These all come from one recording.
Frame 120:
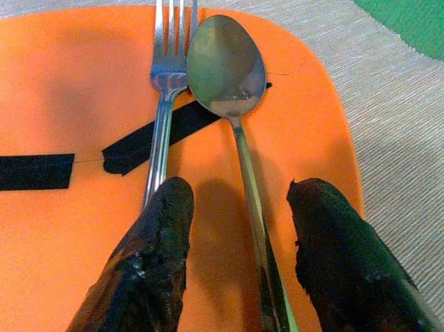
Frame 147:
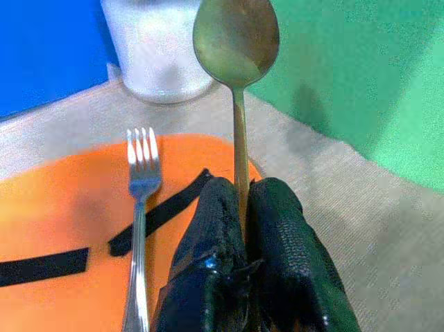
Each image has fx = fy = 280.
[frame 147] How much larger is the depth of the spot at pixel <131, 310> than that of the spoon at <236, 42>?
3.4 cm.

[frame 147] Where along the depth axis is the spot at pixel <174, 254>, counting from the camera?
Roughly 7.0 cm.

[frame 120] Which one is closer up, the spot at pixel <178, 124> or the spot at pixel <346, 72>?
It's the spot at pixel <178, 124>.

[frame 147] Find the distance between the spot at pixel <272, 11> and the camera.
12.9 cm.

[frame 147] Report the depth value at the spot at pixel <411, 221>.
Roughly 20.8 cm from the viewpoint.

